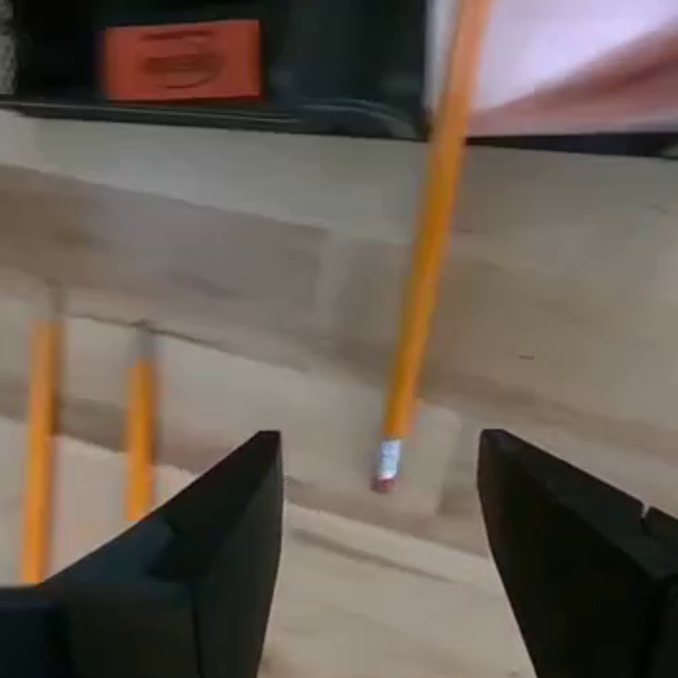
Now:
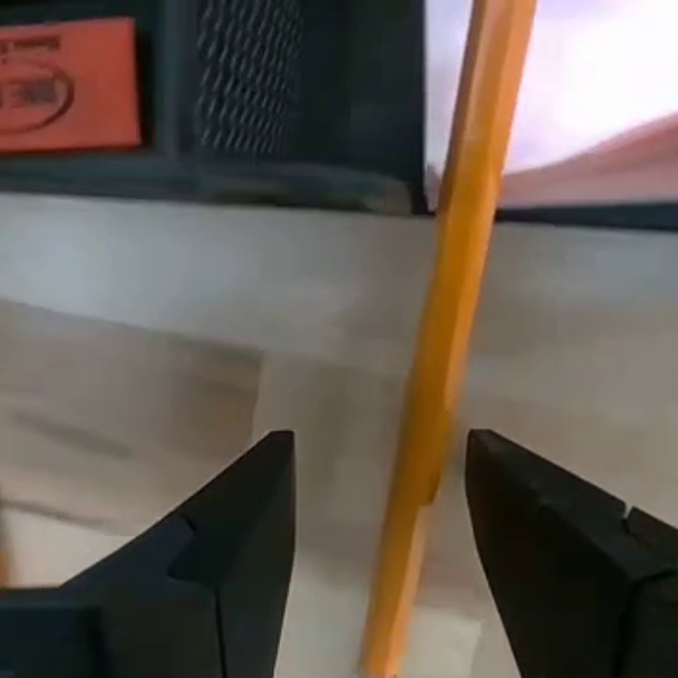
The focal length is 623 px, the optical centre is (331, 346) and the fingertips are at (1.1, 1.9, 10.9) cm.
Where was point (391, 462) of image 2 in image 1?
[403, 303]
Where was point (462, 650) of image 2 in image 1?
[451, 430]
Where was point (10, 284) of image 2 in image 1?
[170, 186]
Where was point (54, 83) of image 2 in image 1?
[209, 58]
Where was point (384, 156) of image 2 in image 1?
[403, 97]
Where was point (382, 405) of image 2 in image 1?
[398, 264]
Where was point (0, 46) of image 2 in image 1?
[177, 36]
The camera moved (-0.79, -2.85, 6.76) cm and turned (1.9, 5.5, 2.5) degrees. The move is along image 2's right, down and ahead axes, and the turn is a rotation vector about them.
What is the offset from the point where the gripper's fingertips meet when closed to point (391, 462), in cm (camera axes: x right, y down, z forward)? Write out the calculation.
Same point in image 1: (403, 303)
Lens distortion: small
Corrected for the turn = (403, 303) rotated by (-1.9, -5.5, -2.5) degrees = (341, 322)
Parallax in y = 322 − 462 = -140 px
Pixels from centre = 322 − 346 = -24 px
Depth = (focal length × move down − pixels from centre × move ahead) ÷ parallax = (623 × (-2.85) − (-24) × 6.76) ÷ (-140) = (-1775.55 − (-162.24)) ÷ (-140) = -1613.31 ÷ (-140) = 11.5 cm
Right of the camera = (x − centre x) × depth ÷ focal length = (391 − 331) × 11.5 ÷ 623 = 1.1 cm
Down from the camera = (y − centre y) × depth ÷ focal length = (462 − 346) × 11.5 ÷ 623 = 2.1 cm
Offset = (right, down, depth) − fingertips = (1.1, 2.1, 11.5) − (1.1, 1.9, 10.9) = (0.0, 0.2, 0.6) cm
Between the fingers? maybe
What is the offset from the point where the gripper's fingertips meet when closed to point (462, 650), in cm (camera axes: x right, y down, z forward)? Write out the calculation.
Same point in image 1: (451, 430)
Lens distortion: small
Corrected for the turn = (451, 430) rotated by (-1.9, -5.5, -2.5) degrees = (394, 446)
Parallax in y = 446 − 650 = -204 px
Pixels from centre = 446 − 346 = 100 px
Depth = (focal length × move down − pixels from centre × move ahead) ÷ parallax = (623 × (-2.85) − 100 × 6.76) ÷ (-204) = (-1775.55 − 676) ÷ (-204) = -2451.55 ÷ (-204) = 12.0 cm
Right of the camera = (x − centre x) × depth ÷ focal length = (462 − 331) × 12.0 ÷ 623 = 2.5 cm
Down from the camera = (y − centre y) × depth ÷ focal length = (650 − 346) × 12.0 ÷ 623 = 5.9 cm
Offset = (right, down, depth) − fingertips = (2.5, 5.9, 12.0) − (1.1, 1.9, 10.9) = (1.4, 4.0, 1.1) cm
Between the fingers? no
